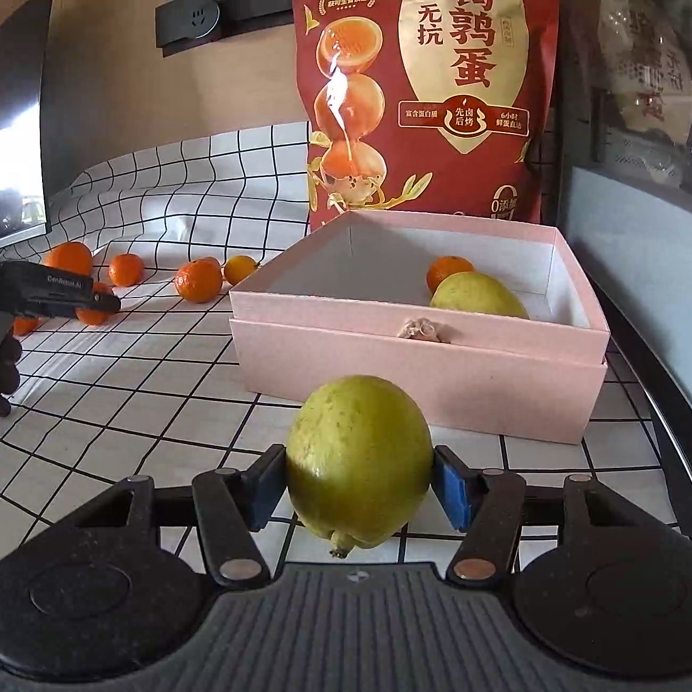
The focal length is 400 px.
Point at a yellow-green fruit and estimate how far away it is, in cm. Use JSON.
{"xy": [357, 447], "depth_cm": 10.5}
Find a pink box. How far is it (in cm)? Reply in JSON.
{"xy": [328, 309], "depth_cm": 19.3}
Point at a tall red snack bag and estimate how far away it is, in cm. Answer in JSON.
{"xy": [426, 99], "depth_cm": 29.2}
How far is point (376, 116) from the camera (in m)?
0.317
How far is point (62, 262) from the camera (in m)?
0.393
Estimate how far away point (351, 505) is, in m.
0.103
